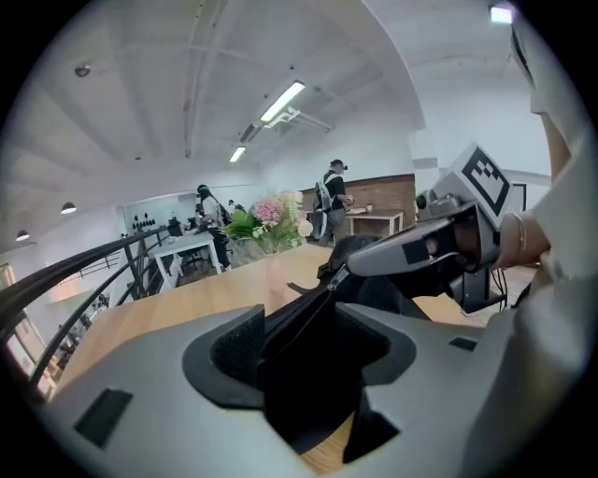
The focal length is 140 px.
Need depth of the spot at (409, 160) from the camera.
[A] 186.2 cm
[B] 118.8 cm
A
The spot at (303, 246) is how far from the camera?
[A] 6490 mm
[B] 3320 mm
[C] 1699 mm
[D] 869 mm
D
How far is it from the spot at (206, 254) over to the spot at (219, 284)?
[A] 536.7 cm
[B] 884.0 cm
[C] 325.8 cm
C
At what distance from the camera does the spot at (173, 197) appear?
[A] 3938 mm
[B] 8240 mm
A
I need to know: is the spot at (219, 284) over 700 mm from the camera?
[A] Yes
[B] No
B
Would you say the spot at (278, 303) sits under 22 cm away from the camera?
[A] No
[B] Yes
A
